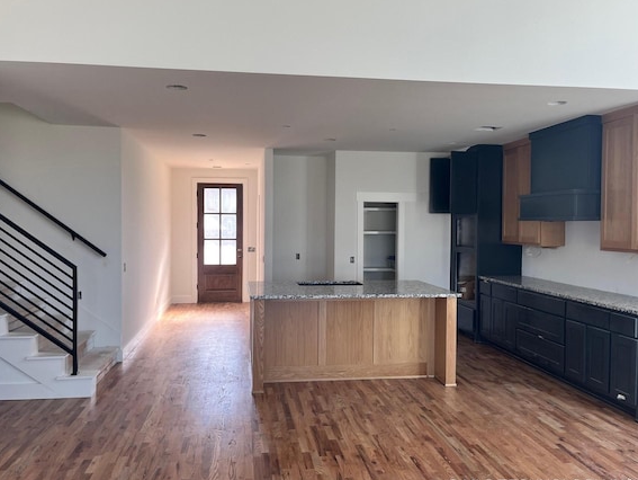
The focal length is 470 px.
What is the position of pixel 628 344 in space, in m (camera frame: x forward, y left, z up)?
(3.60, -2.34, -0.78)

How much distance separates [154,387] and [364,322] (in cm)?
200

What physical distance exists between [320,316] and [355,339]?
0.41 m

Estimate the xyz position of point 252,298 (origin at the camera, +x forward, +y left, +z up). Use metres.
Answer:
(4.14, 0.58, -0.50)

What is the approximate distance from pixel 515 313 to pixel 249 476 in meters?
3.48

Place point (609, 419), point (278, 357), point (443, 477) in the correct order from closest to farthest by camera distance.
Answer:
point (443, 477) < point (609, 419) < point (278, 357)

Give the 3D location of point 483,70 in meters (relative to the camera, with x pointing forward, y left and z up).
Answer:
(3.25, -1.13, 1.17)

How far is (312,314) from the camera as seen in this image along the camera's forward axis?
14.6 ft

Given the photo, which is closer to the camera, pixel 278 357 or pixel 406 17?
pixel 406 17

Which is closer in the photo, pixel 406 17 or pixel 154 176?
pixel 406 17

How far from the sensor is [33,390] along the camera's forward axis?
398cm

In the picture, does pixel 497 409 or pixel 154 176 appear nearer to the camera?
pixel 497 409

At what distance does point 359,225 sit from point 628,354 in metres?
3.45

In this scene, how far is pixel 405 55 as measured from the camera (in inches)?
125

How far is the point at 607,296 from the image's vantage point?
4.21 m

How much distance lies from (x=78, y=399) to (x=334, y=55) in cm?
343

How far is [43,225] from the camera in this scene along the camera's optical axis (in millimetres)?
4820

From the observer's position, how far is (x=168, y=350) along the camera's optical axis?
550 cm

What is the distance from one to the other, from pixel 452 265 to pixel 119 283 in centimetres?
415

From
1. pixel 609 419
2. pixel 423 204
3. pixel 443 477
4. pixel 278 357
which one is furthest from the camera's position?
pixel 423 204

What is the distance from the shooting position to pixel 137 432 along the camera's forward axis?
3372mm

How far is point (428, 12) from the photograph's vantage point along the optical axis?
10.4ft

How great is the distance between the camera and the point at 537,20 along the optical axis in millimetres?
3280
